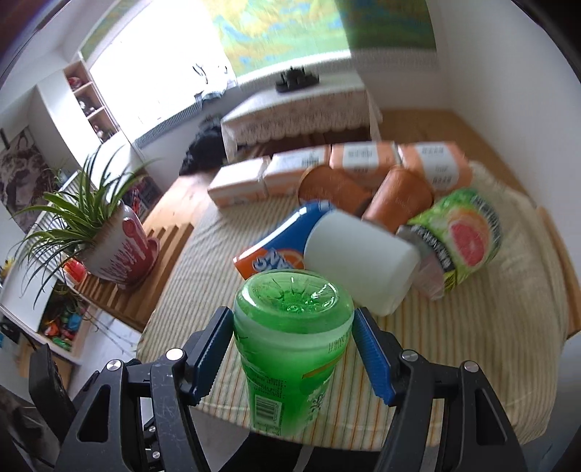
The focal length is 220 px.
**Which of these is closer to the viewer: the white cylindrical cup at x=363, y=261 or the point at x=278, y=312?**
the point at x=278, y=312

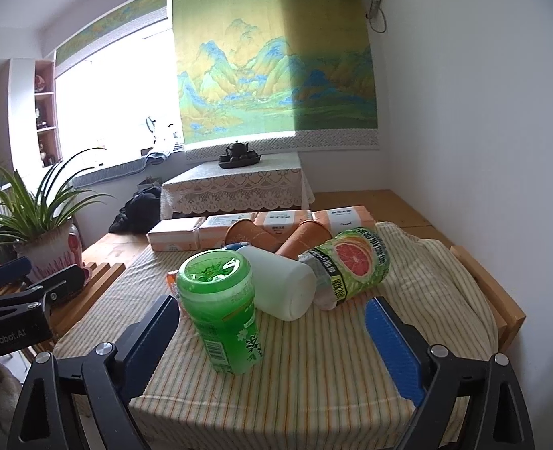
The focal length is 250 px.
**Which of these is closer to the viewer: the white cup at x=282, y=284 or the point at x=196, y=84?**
the white cup at x=282, y=284

